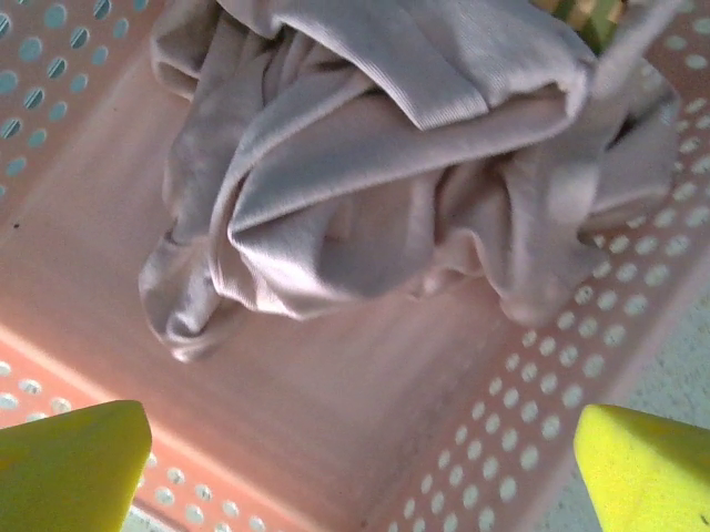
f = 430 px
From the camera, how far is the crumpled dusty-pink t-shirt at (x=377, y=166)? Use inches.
about 5.3in
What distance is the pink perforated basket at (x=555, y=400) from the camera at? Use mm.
about 175mm
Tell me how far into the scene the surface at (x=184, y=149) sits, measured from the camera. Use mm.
about 169mm
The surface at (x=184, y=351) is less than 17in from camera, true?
yes
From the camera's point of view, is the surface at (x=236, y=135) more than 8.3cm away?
yes
